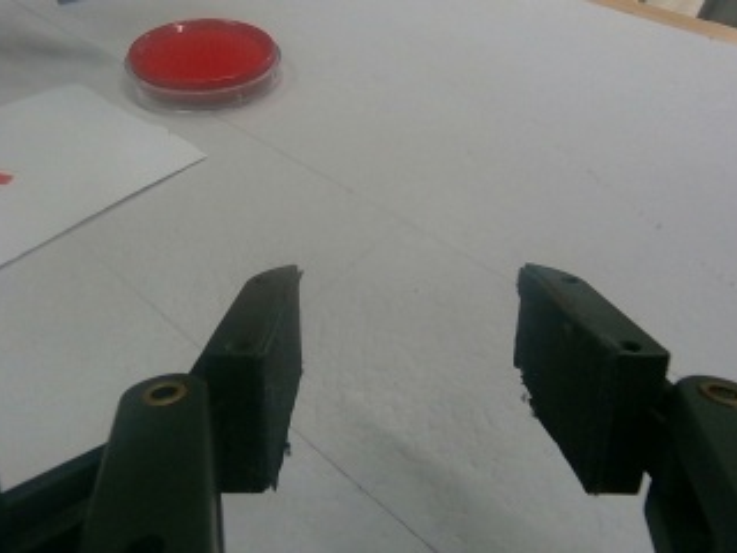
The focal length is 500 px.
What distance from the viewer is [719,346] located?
0.166 meters

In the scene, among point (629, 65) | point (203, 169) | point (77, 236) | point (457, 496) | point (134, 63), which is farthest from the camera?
point (629, 65)

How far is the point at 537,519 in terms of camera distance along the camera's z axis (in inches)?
4.99

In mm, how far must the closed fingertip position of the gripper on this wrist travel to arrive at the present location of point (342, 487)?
52

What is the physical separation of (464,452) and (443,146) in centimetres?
15.0

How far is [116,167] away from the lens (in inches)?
8.47

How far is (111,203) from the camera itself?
199mm

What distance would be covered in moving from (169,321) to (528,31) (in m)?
0.306

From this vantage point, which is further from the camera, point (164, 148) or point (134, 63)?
point (134, 63)

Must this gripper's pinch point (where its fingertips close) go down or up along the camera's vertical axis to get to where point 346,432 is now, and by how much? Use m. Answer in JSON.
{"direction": "down", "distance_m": 0.035}

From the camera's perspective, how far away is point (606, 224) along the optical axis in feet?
0.677

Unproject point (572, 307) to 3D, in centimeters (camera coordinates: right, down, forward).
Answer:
(3.4, 0.5, 8.3)

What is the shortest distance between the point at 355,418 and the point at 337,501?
23mm

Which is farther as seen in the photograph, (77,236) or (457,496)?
(77,236)

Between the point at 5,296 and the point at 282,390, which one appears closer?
the point at 282,390

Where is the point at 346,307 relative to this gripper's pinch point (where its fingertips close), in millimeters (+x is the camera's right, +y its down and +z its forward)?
(-16, 2, 58)

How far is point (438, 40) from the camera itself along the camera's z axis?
1.047 feet

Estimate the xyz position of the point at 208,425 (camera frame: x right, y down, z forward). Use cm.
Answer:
(-2.0, 1.8, 6.1)

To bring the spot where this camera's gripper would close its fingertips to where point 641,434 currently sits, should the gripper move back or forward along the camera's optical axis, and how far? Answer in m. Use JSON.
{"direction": "back", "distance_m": 0.040}

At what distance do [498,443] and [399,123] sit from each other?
0.167 m

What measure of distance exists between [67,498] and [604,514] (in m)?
0.123

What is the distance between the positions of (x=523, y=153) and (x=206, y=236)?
5.93 inches

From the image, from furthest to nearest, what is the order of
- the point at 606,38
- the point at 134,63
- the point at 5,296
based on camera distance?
1. the point at 606,38
2. the point at 134,63
3. the point at 5,296

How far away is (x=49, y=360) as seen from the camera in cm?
15.0

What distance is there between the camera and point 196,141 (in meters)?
0.231

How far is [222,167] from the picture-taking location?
21.9 cm

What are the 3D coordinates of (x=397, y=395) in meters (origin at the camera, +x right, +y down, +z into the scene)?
(0.009, 0.035, 0.149)
